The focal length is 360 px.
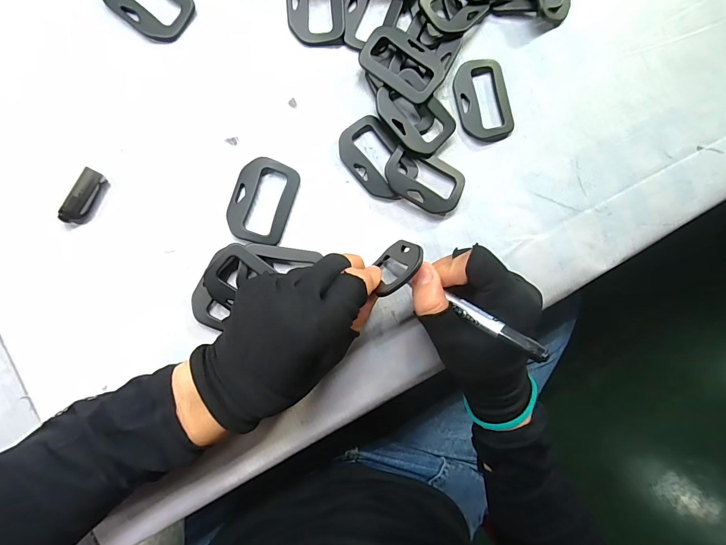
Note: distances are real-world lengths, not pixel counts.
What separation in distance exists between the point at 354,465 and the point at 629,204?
36.1 cm

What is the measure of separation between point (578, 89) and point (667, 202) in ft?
0.400

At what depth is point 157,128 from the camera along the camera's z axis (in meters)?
0.260

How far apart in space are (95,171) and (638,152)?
16.40 inches

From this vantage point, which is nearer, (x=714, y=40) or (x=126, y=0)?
(x=126, y=0)

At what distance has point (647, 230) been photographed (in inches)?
11.88

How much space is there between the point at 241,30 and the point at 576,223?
0.300 metres

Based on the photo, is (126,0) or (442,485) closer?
(126,0)

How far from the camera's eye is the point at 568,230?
296 millimetres

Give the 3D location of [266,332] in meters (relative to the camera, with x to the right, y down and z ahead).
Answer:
(-0.050, 0.031, 0.188)

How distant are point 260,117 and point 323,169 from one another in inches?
2.30

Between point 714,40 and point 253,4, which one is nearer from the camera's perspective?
point 253,4

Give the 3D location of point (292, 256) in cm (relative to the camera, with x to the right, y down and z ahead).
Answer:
(-5.2, -1.2, 26.5)

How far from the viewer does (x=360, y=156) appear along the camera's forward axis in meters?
0.270

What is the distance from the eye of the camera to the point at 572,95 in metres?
0.297

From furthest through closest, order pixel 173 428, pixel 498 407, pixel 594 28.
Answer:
1. pixel 594 28
2. pixel 498 407
3. pixel 173 428

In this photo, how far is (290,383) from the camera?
0.199 m

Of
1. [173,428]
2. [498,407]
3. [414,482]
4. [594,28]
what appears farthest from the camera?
[414,482]

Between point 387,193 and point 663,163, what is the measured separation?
238 millimetres

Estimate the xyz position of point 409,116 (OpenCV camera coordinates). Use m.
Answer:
(0.036, -0.120, 0.280)

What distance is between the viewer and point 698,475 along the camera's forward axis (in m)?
1.235

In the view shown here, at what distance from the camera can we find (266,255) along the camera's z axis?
0.260 m

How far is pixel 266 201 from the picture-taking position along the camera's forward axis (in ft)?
0.863
